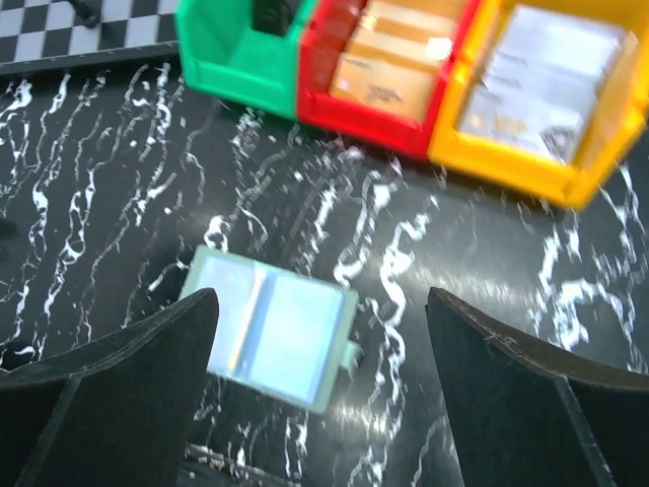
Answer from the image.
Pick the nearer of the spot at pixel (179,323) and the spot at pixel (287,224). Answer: the spot at pixel (179,323)
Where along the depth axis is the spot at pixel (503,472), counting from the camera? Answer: approximately 88 mm
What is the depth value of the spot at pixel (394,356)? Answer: approximately 325 mm
